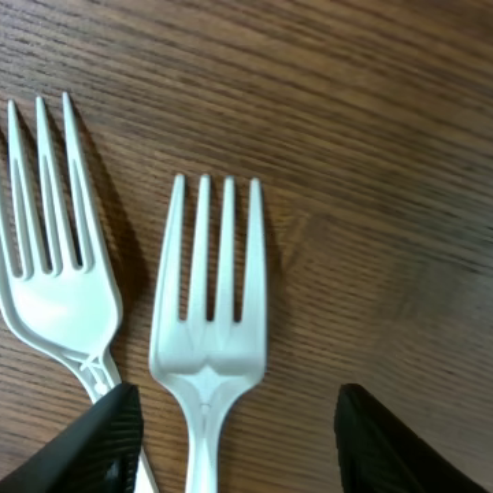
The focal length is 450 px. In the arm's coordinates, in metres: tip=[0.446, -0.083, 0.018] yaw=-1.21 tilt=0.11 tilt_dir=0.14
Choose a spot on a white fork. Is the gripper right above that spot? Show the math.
White fork: at (207, 356)
Going straight down, the gripper lands at: (237, 352)
Error right in the image ~ -0.008 m
Error up in the image ~ -0.001 m
Image right, in the arm's axes = (cos(yaw), sin(yaw)) = (cos(-1.21), sin(-1.21)) = (0.353, -0.936)
Image up, in the arm's axes = (-sin(yaw), cos(yaw)) = (0.936, 0.353)
Move = error right * image right + error up * image up = -0.008 * (0.353, -0.936) + (-0.001) * (0.936, 0.353) = (-0.004, 0.007) m
Target = tip + move = (0.446, -0.083) + (-0.004, 0.007) = (0.442, -0.076) m
Length of the move = sqrt((-0.004)**2 + 0.007**2) = 0.008 m
Lined up (within 0.02 m)? 0.008 < 0.02, so yes
